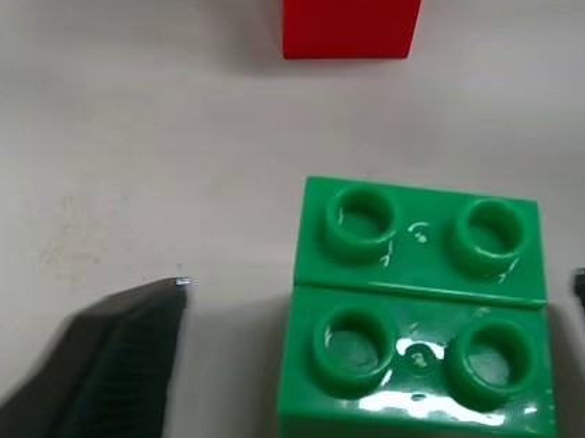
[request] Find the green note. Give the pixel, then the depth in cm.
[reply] no green note in view
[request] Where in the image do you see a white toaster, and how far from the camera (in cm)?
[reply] not visible
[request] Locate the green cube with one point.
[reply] [420, 333]
